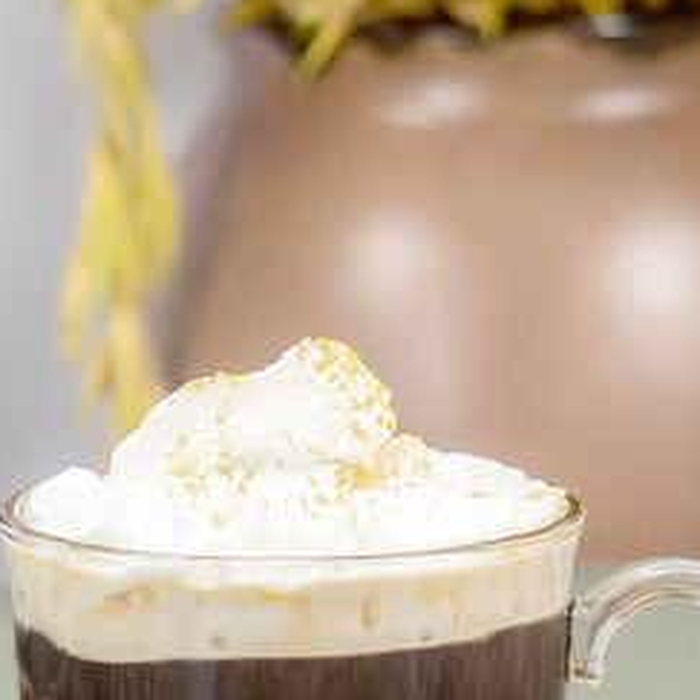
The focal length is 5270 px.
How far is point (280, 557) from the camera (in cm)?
76.7
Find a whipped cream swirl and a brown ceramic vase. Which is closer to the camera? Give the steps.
Whipped cream swirl: at (283, 525), depth ~ 77.3 cm
Brown ceramic vase: at (566, 260), depth ~ 122.8 cm
Comparison: 77.3 < 122.8
Closer to the camera: whipped cream swirl
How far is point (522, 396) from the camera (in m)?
1.23
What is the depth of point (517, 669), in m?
0.79
